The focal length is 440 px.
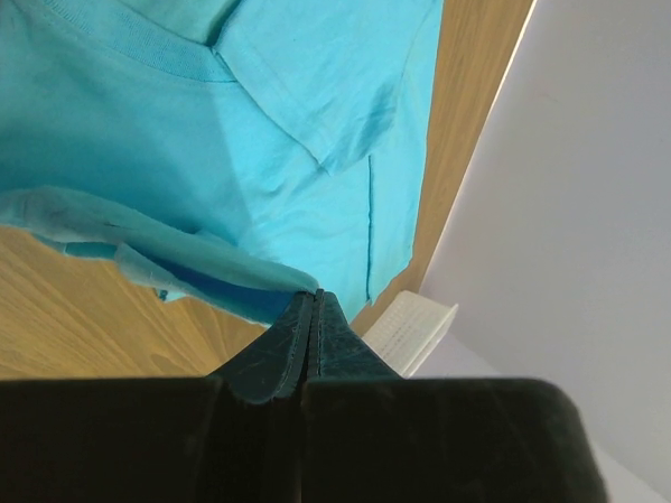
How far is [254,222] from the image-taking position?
0.303 meters

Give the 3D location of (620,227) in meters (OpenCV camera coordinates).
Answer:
(0.396, -0.033, 0.607)

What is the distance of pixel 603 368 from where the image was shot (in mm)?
798

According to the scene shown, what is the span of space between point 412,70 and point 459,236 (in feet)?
1.793

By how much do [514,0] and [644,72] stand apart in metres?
0.168

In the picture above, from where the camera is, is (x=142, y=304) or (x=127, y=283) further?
(x=142, y=304)

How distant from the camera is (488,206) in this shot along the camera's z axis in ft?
2.469

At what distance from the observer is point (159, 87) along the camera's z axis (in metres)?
0.189

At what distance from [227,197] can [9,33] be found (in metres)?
0.139

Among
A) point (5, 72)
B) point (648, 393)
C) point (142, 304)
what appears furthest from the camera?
point (648, 393)

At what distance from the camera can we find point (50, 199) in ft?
0.557

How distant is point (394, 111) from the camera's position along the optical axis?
0.343 m

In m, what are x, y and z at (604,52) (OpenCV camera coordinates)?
(0.303, -0.225, 0.491)

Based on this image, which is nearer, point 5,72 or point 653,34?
point 5,72

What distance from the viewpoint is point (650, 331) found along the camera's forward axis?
2.216 ft

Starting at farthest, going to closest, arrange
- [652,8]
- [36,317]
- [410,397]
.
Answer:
1. [652,8]
2. [36,317]
3. [410,397]

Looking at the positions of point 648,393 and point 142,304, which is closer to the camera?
point 142,304

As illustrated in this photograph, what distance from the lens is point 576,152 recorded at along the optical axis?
0.586 metres

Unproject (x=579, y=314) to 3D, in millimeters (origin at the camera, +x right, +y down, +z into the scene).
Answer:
(423, 109, 757)

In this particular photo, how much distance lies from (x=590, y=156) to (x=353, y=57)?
441 mm

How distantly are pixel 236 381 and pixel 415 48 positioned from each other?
12.66 inches

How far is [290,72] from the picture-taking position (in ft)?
0.794

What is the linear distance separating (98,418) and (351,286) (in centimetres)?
56.0
